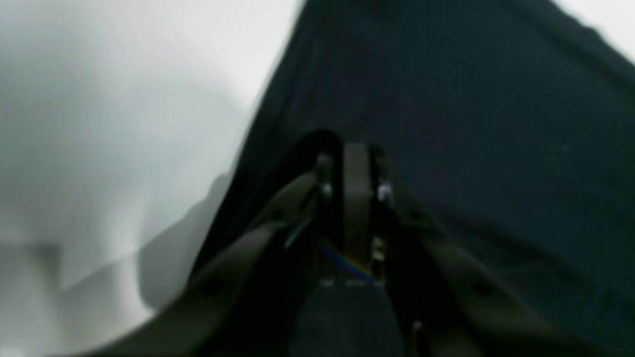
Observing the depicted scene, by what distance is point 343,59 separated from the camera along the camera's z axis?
0.644 feet

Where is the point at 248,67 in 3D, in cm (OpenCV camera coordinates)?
(-3.5, -5.8, 17.3)

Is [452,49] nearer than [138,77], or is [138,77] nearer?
[138,77]

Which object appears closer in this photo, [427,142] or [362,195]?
[362,195]

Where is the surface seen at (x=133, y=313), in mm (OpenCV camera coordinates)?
(-78, 58, 149)

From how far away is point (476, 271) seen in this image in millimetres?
63

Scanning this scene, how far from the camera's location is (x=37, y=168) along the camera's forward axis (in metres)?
0.146

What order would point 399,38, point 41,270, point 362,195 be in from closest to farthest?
point 362,195 < point 41,270 < point 399,38

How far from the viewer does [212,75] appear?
0.551ft

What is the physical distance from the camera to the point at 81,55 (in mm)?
154

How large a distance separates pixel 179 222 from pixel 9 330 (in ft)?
0.233

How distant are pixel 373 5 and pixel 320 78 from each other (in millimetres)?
64

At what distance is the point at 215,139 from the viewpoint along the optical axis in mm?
165

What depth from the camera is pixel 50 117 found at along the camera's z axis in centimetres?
14.8

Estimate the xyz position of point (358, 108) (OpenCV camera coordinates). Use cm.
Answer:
(2.6, -4.4, 20.1)

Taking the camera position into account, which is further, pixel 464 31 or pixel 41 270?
pixel 464 31

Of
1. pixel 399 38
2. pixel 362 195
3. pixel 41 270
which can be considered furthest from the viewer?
pixel 399 38

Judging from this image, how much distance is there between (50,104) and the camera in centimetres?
14.9

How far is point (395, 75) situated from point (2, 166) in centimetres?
19.9

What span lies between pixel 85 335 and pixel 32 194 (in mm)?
62

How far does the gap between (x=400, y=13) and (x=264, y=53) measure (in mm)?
99

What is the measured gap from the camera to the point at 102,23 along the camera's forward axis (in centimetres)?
15.7

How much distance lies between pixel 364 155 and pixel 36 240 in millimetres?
139
